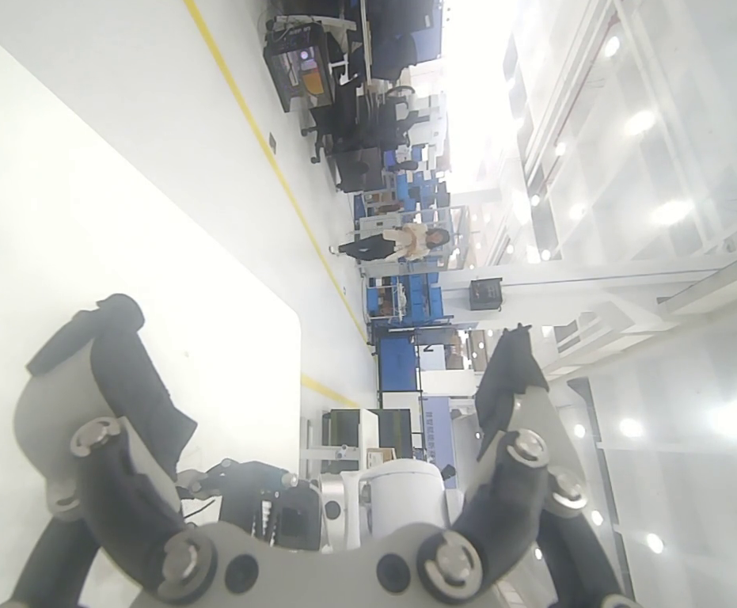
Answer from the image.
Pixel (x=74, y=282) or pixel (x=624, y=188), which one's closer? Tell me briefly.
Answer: Comparing pixel (x=624, y=188) and pixel (x=74, y=282), the smaller distance from the camera belongs to pixel (x=74, y=282).
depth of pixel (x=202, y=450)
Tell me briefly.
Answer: Pixel (x=202, y=450) is at a depth of 0.46m.
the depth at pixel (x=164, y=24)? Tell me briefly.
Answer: The distance between the lens and pixel (x=164, y=24) is 1.50m.
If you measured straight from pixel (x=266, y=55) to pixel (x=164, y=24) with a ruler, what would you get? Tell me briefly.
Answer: Between pixel (x=266, y=55) and pixel (x=164, y=24), the distance is 1.44m.
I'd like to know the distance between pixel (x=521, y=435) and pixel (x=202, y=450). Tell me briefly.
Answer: Pixel (x=521, y=435) and pixel (x=202, y=450) are 0.49m apart.
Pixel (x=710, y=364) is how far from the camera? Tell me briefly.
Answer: Measured from the camera, pixel (x=710, y=364) is 4.58m away.
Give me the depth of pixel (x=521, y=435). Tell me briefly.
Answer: Pixel (x=521, y=435) appears at a camera distance of 0.09m.
